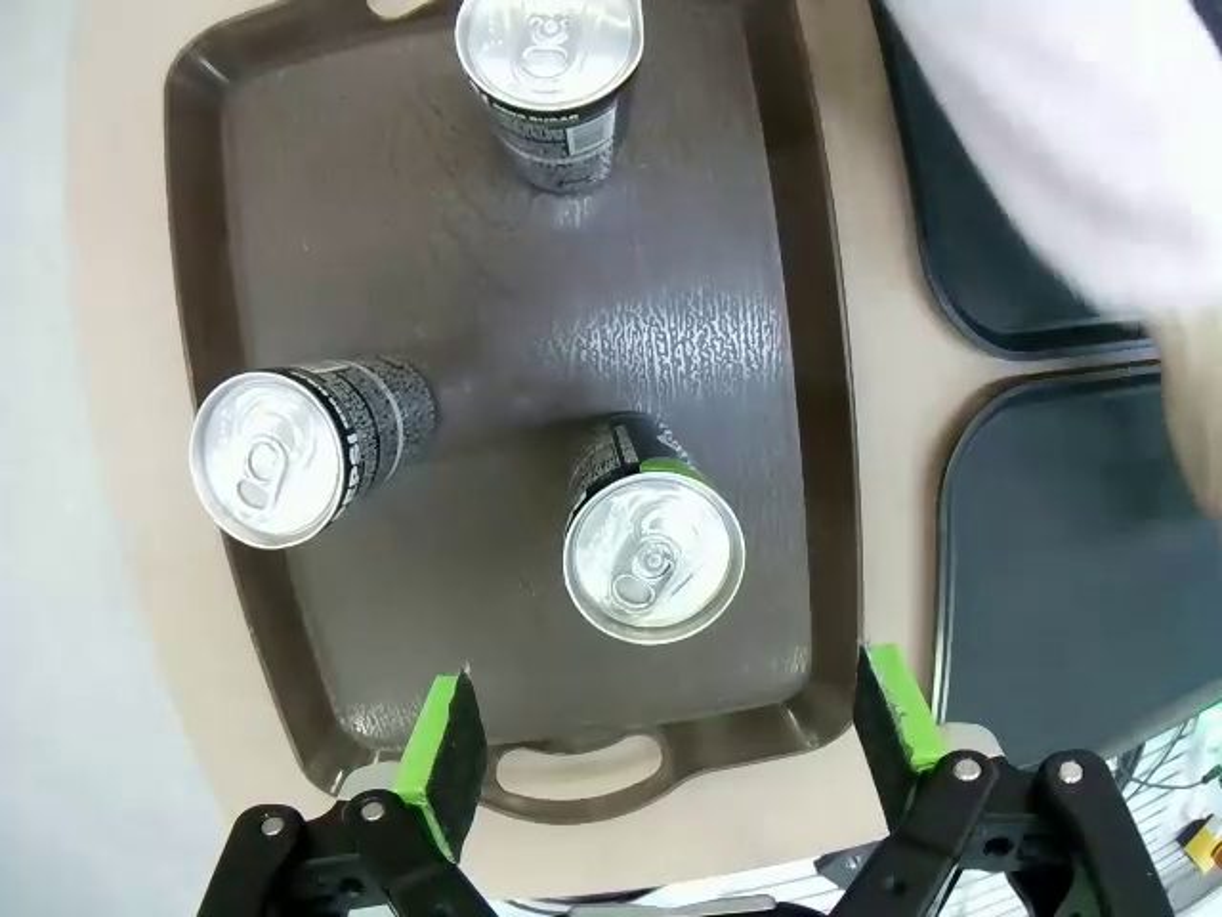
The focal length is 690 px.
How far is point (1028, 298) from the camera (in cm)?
30.2
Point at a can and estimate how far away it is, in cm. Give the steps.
Position in the image: (655, 549)
Opposite edges: (566, 529), (739, 529)
Apparent size = 739 - 566 = 173 px
Physical size: about 4.9 cm
Distance = focal length * physical size / apparent size = 690 * 4.9 / 173 = 19.5 cm
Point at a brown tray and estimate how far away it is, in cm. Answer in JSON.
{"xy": [354, 218], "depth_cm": 28.0}
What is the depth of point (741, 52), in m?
0.270
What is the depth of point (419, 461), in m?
0.305
